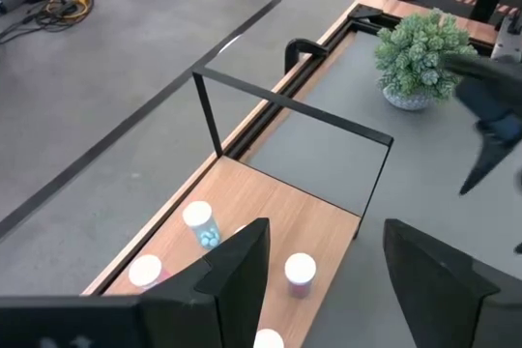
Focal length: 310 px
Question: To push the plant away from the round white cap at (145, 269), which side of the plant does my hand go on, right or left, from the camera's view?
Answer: left

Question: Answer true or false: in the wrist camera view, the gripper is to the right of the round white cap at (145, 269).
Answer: true

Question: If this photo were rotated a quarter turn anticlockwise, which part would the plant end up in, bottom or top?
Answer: top

